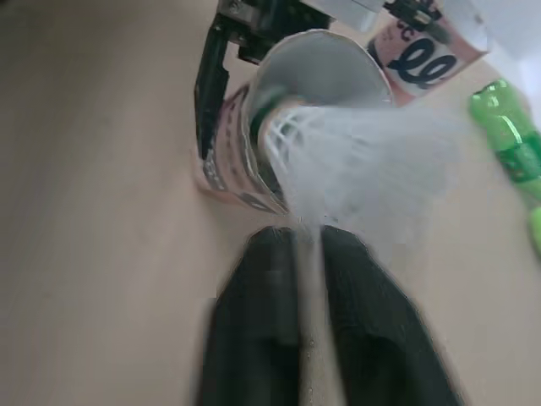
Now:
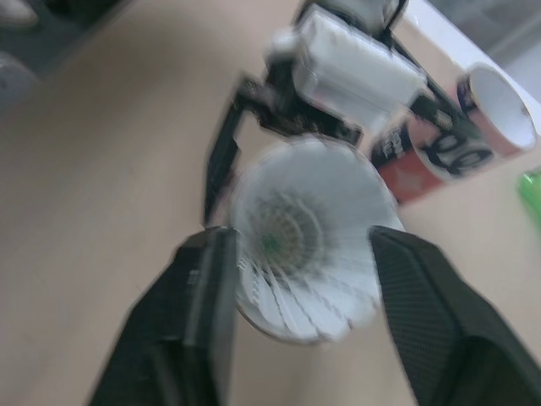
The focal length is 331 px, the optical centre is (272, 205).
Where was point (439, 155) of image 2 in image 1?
[409, 69]
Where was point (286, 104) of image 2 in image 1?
[269, 19]
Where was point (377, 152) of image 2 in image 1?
hidden
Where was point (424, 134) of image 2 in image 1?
[394, 50]
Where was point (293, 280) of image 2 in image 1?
moved
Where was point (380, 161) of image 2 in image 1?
hidden
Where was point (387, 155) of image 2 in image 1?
hidden
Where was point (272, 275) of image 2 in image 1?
moved
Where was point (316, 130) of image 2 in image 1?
hidden
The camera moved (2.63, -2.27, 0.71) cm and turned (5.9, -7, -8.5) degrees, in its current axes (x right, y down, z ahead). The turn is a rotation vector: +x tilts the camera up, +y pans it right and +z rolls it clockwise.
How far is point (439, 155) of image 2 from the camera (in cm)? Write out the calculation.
Same point in image 1: (409, 69)
Lens distortion: small
Without the rotation = (409, 69) rotated by (-5.9, 7, 8.5) degrees = (470, 125)
Disparity in x = 470 - 439 = 31 px
Pixels from centre = 470 - 272 = 198 px
Depth = (focal length * move right - pixels from centre * move ahead) / disparity = (331 * 2.63 - 198 * 0.71) / 31 = (870.53 - 140.58) / 31 = 729.95 / 31 = 23.5 cm
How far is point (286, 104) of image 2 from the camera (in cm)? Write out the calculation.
Same point in image 1: (269, 19)
Lens distortion: small
Without the rotation = (269, 19) rotated by (-5.9, 7, 8.5) degrees = (333, 64)
Disparity in x = 333 - 286 = 47 px
Pixels from centre = 333 - 272 = 61 px
Depth = (focal length * move right - pixels from centre * move ahead) / disparity = (331 * 2.63 - 61 * 0.71) / 47 = (870.53 - 43.31) / 47 = 827.22 / 47 = 17.6 cm
